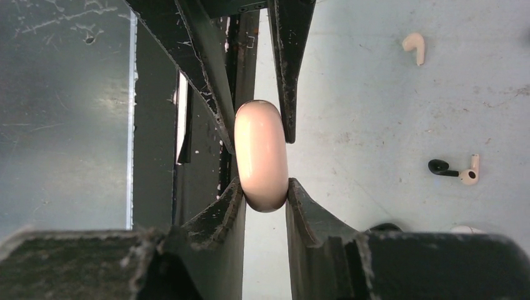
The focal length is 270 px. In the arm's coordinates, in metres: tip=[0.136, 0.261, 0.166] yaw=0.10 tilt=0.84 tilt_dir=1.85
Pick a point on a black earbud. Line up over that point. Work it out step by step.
Black earbud: at (439, 165)
Going straight down, the gripper lands at: (265, 182)
Gap right in the picture ≈ 0.144 m
Gap up in the picture ≈ -0.006 m, after correcting for the viewing angle (in raw pixels, the point is above the landing spot)
Picture right, in the arm's axes = (cos(yaw), sin(yaw)) = (cos(0.10), sin(0.10)) = (0.995, 0.100)
Picture up, in the arm's axes = (-sin(yaw), cos(yaw)) = (-0.100, 0.995)
Move = gap right × picture right + gap up × picture up = 0.144 × (0.995, 0.100) + (-0.006) × (-0.100, 0.995) = (0.144, 0.008) m
New position = tip + move = (0.136, 0.261) + (0.144, 0.008) = (0.280, 0.269) m
Distance to move = √(0.144² + 0.008²) = 0.144 m
Lined up before moving (within 0.02 m)? 0.144 ≥ 0.02, so no
